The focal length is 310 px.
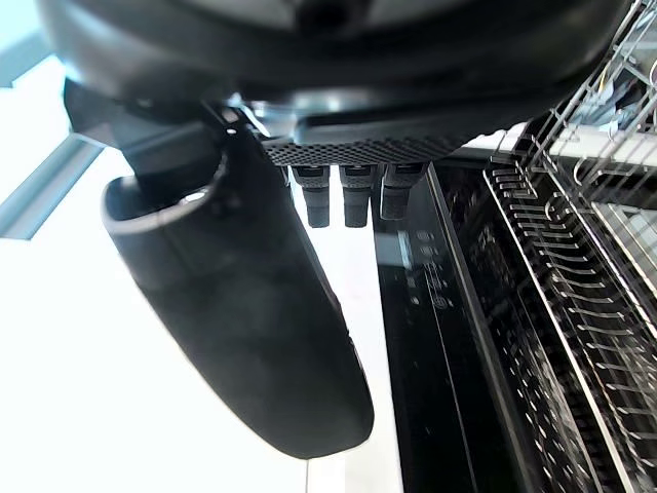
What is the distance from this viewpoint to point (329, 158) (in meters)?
0.09

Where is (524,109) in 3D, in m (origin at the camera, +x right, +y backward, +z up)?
(0.033, -0.053, 0.024)

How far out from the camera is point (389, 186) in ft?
0.47

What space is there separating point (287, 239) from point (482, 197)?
519mm

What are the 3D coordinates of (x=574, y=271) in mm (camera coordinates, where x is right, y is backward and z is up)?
(320, -409, -28)

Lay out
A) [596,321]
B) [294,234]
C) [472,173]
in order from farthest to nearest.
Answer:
[472,173]
[596,321]
[294,234]

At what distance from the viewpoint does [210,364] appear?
0.07 meters

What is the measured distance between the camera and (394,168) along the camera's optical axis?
0.13 metres

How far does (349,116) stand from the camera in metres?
0.05

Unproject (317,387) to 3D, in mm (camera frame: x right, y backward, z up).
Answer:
(-4, -72, -32)

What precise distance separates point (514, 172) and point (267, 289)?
1.948 ft

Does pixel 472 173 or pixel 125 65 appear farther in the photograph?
pixel 472 173

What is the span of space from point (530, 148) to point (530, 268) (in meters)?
0.26

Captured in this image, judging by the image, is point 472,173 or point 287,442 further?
point 472,173

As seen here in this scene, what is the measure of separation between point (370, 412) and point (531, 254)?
1.416 ft

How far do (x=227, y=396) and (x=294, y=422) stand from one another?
1.8 cm

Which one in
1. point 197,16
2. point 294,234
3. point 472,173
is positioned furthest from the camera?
point 472,173

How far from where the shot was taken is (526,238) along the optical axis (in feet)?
1.45

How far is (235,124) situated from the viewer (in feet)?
0.18

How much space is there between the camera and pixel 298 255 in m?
0.06

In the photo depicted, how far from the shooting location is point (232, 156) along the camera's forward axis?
0.05m

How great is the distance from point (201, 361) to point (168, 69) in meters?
0.05

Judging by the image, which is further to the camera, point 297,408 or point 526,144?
point 526,144
